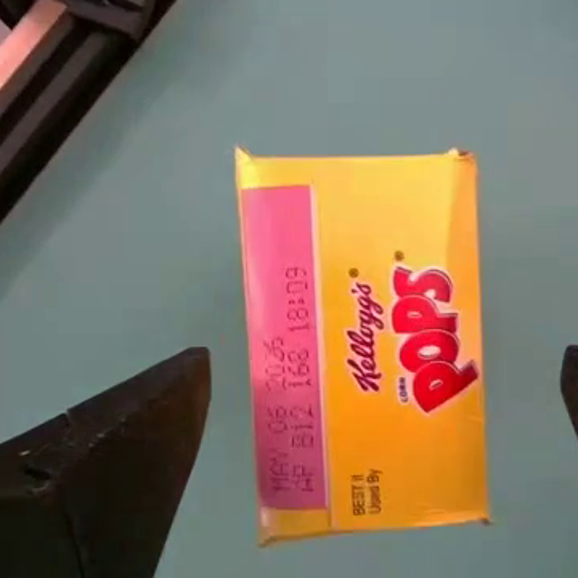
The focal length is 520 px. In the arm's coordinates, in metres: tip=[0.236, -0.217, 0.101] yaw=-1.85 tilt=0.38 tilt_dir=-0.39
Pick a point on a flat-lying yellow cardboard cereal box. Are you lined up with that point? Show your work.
Flat-lying yellow cardboard cereal box: pixel (358, 227)
Going straight down, the gripper lands at: (404, 380)
Offset right in the image: about -0.010 m
Offset up in the image: about 0.030 m
Image right, in the arm's axes = (cos(yaw), sin(yaw)) = (cos(-1.85), sin(-1.85)) = (-0.276, -0.961)
Image up, in the arm's axes = (-sin(yaw), cos(yaw)) = (0.961, -0.276)
Move = offset right * image right + offset up * image up = -0.010 * (-0.276, -0.961) + 0.030 * (0.961, -0.276) = (0.032, 0.001) m
New position = tip + move = (0.236, -0.217) + (0.032, 0.001) = (0.268, -0.216) m
Length of the move = sqrt(0.032^2 + 0.001^2) = 0.032 m
Lined up (within 0.02 m)? 0.032 >= 0.02, so no
